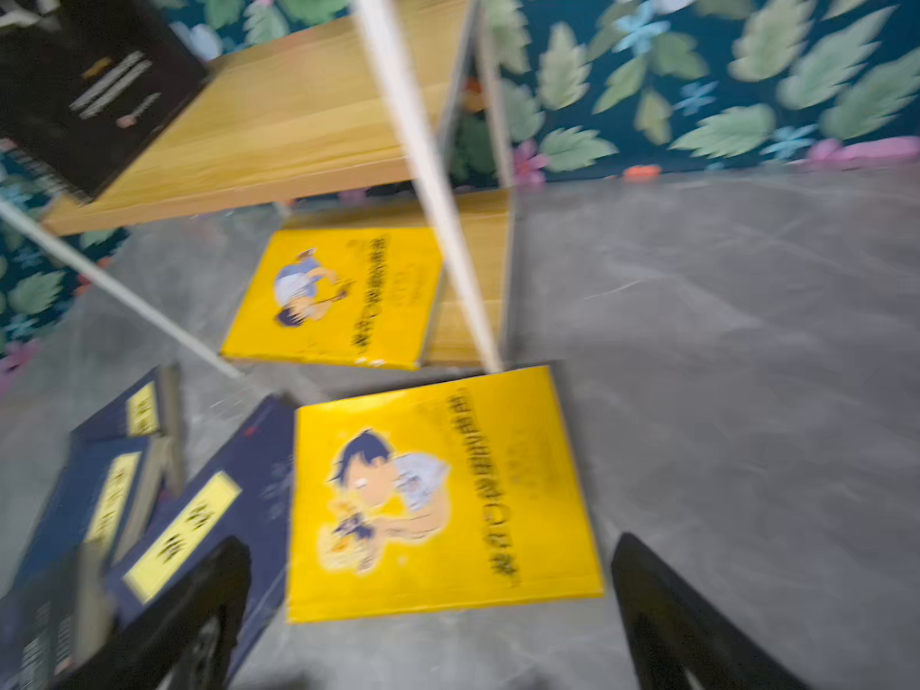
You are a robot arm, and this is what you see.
Prompt: Quick one, camera's view: which side of the navy book at column 233, row 501 is farther from the gripper, right or left?
Response: left

Prompt: An arm moving in from the image's right side grabs the first object it reaches horizontally. Which is it, the navy book at column 233, row 501 or the outermost black book at column 76, row 75?
Response: the navy book

Prompt: If the camera turned toward the outermost black book at column 76, row 75 and badly overshot, from which edge of the view would the outermost black book at column 76, row 75 leave, left or right?
Response: right

